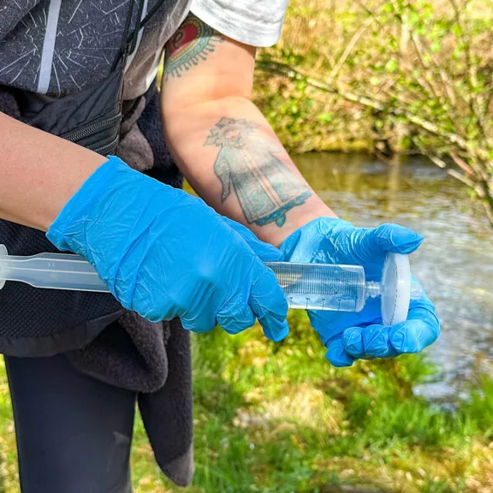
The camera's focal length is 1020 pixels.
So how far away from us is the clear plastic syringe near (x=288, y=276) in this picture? 0.680 m
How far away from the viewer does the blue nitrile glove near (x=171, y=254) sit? 0.611 m
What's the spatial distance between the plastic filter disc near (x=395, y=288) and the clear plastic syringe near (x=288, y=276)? 0.074 m
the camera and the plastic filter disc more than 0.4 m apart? Yes
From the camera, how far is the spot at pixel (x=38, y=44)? 0.668 m
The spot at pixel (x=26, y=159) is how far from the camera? 0.592 m
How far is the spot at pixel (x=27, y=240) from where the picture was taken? 0.693 m
